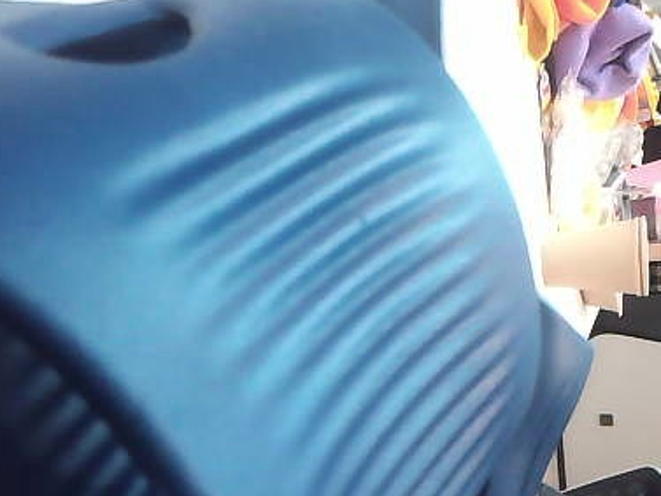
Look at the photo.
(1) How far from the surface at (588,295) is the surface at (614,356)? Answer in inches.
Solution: 137.3 inches.
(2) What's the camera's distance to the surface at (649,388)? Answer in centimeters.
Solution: 420.5 centimeters.
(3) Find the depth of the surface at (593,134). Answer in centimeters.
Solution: 91.9 centimeters.
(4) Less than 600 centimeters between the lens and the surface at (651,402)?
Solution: Yes.
